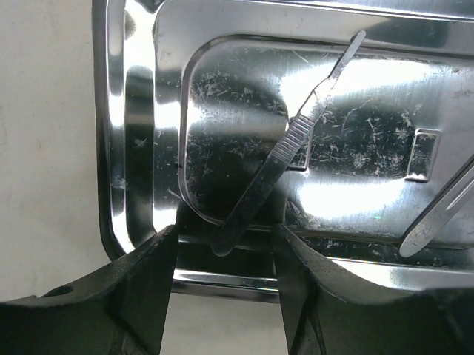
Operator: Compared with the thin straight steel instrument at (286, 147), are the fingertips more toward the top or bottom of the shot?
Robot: bottom
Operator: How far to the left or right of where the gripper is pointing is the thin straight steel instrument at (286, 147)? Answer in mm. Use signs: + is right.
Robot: 29
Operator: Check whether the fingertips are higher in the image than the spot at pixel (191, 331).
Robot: yes
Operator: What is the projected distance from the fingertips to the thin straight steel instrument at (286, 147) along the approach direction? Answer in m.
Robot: 0.018
